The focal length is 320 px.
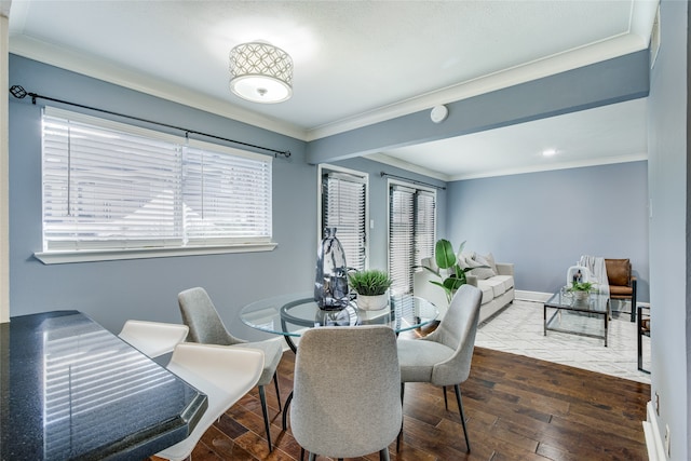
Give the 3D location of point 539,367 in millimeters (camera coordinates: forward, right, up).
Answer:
(2922, 1774, -1255)

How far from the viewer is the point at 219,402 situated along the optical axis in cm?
100

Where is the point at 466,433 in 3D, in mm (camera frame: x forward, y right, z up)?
(1794, 683, -1141)

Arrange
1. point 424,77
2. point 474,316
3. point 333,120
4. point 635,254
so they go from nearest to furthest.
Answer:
point 474,316
point 424,77
point 333,120
point 635,254

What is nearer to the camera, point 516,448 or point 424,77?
point 516,448

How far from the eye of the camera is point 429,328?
13.8 ft

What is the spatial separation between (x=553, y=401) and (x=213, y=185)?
126 inches

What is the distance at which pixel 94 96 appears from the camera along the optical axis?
217cm

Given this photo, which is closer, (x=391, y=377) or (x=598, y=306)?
(x=391, y=377)

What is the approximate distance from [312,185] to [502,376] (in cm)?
268

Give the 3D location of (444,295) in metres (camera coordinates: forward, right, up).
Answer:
(4.32, 1.34, -0.88)

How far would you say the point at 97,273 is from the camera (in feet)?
7.13

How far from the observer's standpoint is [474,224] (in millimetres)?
6484

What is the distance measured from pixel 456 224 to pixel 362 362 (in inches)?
237

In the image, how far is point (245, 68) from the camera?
5.78ft

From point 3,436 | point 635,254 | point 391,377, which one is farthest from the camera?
point 635,254

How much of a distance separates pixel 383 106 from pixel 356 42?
3.25ft

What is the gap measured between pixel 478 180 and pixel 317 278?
5.37m

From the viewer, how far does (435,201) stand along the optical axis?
6.35 meters

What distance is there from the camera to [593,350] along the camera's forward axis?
10.9 ft

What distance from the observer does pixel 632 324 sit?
425cm

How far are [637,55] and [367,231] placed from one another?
325 cm
